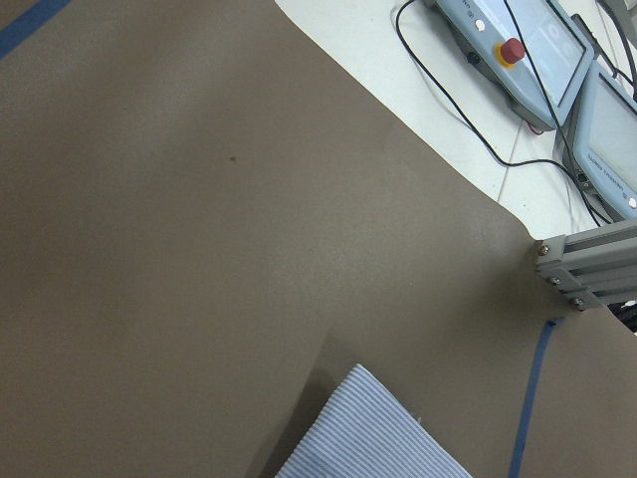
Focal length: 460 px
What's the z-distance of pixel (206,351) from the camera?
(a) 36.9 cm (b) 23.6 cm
b
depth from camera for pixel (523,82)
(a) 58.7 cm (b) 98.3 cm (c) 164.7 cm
a
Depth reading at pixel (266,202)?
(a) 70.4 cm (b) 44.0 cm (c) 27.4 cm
c
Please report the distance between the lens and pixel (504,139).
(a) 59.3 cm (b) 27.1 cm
a
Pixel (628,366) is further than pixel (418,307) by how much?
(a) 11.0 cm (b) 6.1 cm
a
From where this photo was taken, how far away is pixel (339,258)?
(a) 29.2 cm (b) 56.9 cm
a
